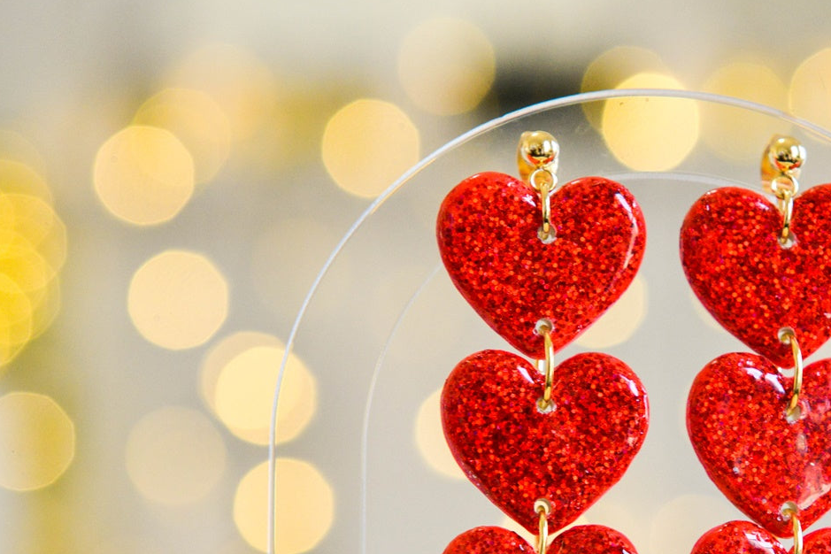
1. distance from camera to the gold metal hook located at column 783, row 180?
172 mm
2. Depth reading at the red glitter heart earring located at column 542, row 425?
169 mm
